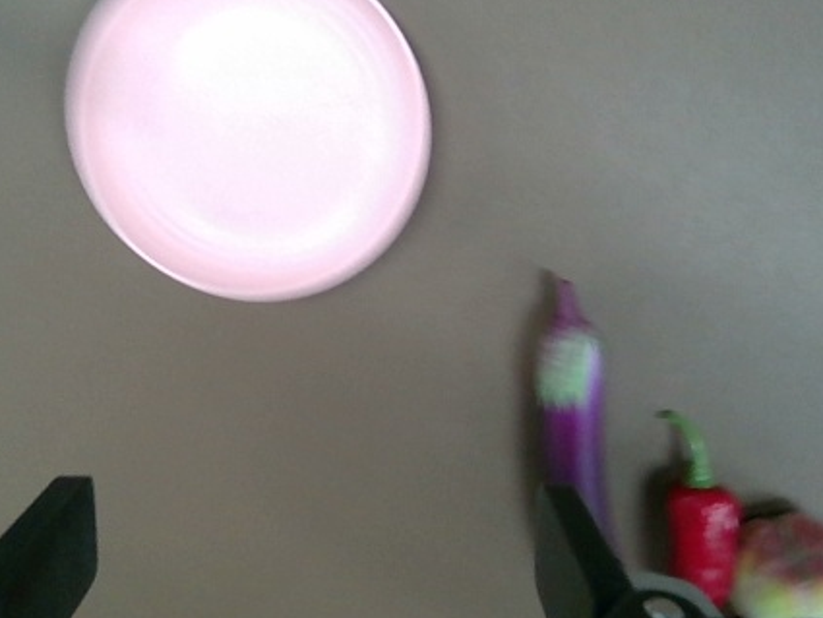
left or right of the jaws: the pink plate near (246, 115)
Left.
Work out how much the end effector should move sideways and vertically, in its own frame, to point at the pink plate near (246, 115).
2.3 inches to the left / 4.4 inches up.
